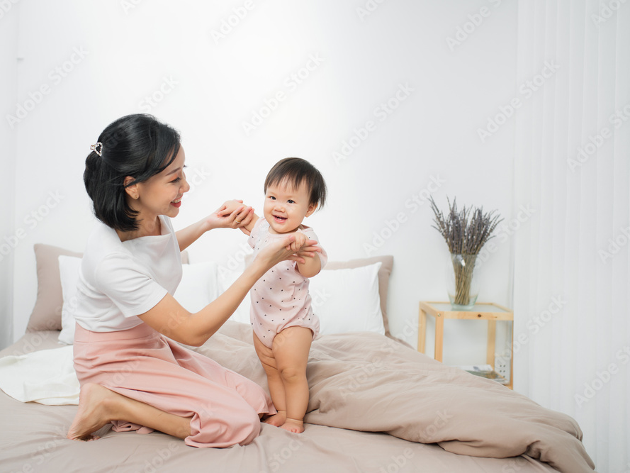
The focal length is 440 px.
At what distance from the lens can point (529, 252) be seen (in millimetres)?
2474

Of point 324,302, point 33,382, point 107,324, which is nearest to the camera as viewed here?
point 107,324

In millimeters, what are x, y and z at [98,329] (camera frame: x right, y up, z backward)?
(-635, -273, -1318)

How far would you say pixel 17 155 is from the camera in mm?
2650

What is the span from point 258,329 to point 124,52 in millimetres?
2088

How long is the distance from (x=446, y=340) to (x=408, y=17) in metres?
2.09

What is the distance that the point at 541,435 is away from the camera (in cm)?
109

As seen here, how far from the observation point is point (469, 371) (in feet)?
8.65

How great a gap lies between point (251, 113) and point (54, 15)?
127 centimetres

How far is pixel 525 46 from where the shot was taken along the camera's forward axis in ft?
8.34

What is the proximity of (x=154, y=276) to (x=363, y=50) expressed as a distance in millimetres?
2113

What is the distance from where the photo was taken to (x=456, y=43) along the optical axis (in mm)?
2843

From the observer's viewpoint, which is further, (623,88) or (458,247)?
(458,247)

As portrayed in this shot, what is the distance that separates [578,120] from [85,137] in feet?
8.77

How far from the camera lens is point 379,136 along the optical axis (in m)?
2.82

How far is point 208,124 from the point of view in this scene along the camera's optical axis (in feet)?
9.02

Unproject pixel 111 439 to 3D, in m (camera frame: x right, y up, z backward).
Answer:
(-0.54, -0.54, -1.18)

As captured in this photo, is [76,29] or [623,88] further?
[76,29]

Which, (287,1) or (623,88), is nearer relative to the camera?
(623,88)

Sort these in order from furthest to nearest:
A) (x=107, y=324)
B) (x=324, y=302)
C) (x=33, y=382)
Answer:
1. (x=324, y=302)
2. (x=33, y=382)
3. (x=107, y=324)

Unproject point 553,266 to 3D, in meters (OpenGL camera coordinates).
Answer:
(1.19, -0.15, -2.19)

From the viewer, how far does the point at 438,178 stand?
2.85 meters

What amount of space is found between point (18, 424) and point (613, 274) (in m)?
2.18
